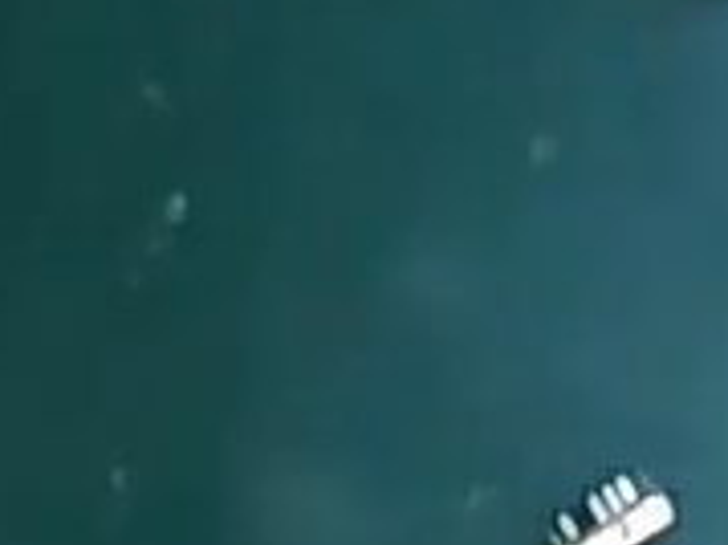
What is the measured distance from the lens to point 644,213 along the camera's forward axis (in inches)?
11.70

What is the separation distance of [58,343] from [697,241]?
0.255ft

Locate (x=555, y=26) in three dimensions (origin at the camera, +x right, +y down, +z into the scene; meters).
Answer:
(0.024, -0.031, 0.302)

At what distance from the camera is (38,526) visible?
0.913ft

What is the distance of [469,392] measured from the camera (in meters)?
0.289

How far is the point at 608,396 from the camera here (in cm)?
28.9

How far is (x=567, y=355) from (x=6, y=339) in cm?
6.6

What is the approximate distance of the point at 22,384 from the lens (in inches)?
11.18

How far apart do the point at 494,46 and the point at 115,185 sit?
0.050 m

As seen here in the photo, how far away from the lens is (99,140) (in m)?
0.293

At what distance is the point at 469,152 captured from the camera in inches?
11.68

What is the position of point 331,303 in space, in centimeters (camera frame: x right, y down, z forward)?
(-0.4, 0.4, 29.0)

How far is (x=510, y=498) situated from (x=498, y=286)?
0.085ft

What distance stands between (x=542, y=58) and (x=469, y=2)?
1.2cm

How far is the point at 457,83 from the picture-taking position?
0.299 meters

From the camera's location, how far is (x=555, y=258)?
0.968 feet

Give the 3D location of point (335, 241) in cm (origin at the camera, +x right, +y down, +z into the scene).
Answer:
(-0.3, -0.4, 29.2)
